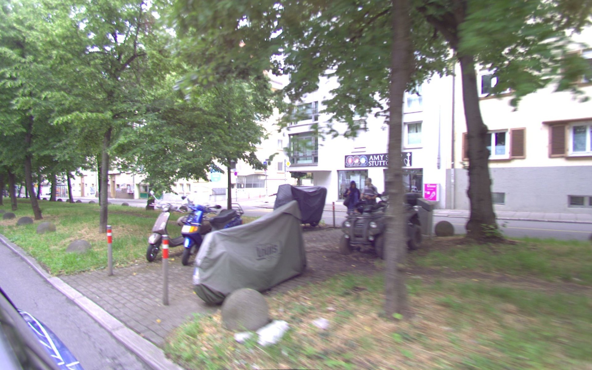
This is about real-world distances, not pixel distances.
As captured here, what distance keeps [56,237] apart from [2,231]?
393cm

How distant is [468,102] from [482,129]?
62 centimetres

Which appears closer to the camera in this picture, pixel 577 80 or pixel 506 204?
pixel 577 80

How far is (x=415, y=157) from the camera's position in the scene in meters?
17.5

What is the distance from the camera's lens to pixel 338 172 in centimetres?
2113

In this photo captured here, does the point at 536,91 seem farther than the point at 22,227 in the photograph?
No

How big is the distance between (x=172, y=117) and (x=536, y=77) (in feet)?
26.4

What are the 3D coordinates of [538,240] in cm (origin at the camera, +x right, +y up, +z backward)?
(500, -112, -622)

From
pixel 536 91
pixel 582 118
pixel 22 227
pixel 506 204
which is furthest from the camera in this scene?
pixel 506 204

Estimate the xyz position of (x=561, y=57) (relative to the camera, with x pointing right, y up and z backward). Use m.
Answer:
(2.24, 1.02, -2.55)

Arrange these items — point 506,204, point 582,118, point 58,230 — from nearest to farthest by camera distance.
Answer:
point 58,230, point 582,118, point 506,204

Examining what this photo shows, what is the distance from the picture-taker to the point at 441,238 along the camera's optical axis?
7.23 metres

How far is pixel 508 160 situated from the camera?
576 inches

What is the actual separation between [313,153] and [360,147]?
3.17 meters

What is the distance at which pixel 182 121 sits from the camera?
950cm

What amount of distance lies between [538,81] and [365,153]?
54.7 feet

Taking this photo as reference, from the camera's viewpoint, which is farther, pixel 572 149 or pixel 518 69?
pixel 572 149

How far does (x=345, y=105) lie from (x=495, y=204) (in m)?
15.1

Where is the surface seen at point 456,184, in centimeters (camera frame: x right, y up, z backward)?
(864, -3, -1613)

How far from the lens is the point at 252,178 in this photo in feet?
124

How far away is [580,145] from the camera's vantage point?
43.2ft

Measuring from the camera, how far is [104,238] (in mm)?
8082

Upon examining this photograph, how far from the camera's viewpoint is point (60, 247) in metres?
7.24
